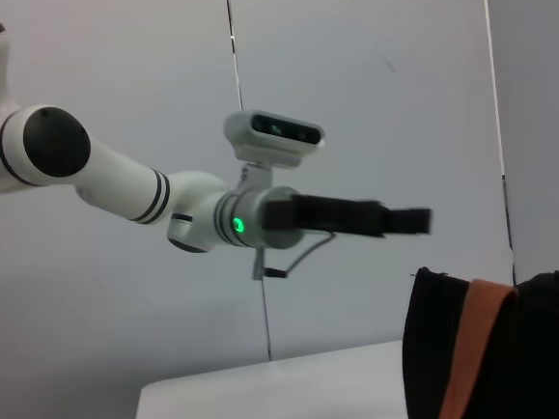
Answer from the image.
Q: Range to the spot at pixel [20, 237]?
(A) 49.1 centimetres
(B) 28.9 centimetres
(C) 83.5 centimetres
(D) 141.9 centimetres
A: (C) 83.5 centimetres
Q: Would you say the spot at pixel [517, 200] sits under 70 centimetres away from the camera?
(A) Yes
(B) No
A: (B) No
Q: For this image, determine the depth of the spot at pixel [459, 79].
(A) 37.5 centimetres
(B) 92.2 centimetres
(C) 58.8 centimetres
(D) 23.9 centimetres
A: (B) 92.2 centimetres
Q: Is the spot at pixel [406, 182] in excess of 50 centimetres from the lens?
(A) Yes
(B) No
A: (A) Yes
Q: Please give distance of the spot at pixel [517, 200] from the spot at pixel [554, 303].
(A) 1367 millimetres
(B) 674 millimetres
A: (B) 674 millimetres
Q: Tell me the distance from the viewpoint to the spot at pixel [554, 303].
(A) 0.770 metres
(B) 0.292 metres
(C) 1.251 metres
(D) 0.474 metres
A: (B) 0.292 metres
